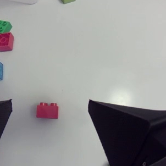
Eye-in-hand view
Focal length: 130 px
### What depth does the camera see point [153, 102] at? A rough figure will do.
It's about 23 cm away.

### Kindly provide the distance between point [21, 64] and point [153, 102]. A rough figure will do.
Around 28 cm.

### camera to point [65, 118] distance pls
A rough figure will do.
It's roughly 20 cm from the lens.

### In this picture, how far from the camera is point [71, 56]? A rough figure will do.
About 23 cm from the camera.

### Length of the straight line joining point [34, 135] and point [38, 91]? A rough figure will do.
About 8 cm.

